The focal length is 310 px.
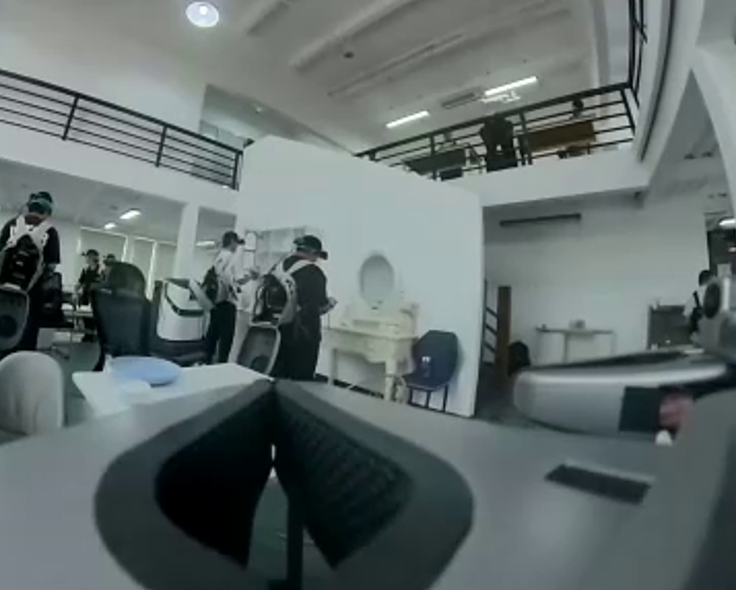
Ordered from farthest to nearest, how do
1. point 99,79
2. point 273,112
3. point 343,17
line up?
point 273,112
point 343,17
point 99,79

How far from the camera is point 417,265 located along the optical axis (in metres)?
3.134

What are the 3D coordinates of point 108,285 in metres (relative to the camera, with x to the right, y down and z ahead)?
(-1.246, 0.008, 1.180)

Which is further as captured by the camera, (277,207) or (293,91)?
(293,91)

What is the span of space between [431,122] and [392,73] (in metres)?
1.806

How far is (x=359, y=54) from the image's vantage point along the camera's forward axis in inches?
219.36

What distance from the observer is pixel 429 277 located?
3.074m

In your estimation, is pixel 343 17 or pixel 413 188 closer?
pixel 413 188

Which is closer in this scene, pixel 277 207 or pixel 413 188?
pixel 413 188

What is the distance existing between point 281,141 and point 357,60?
10.928 feet

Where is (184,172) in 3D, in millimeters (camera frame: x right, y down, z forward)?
(-2895, -1948, 4122)

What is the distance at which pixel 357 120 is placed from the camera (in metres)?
7.902

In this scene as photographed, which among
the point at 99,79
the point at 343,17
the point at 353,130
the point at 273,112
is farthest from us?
the point at 353,130

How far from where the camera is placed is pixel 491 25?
14.989 feet

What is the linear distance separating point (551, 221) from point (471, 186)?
1.403 metres

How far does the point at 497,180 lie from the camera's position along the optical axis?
411.9cm

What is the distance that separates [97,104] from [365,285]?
4.584 meters

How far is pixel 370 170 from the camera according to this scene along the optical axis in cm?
345.8

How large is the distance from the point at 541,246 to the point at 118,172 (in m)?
6.323

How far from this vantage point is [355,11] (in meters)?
4.479

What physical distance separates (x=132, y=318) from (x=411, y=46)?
7027 mm

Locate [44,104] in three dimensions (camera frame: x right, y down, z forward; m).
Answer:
(-4.236, -2.481, 2.150)

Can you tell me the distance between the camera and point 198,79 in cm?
410.9
